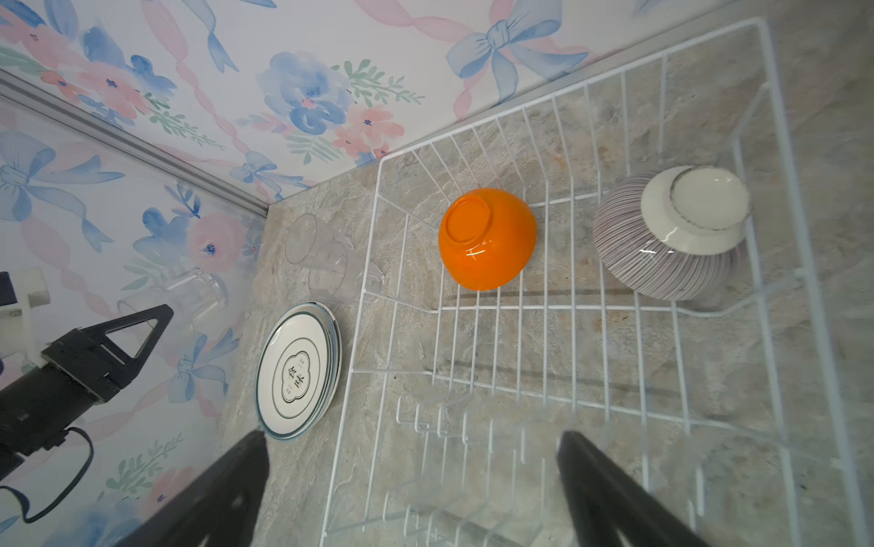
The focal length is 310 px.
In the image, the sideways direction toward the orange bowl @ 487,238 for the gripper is right.
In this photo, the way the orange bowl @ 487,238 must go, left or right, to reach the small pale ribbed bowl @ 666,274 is right.
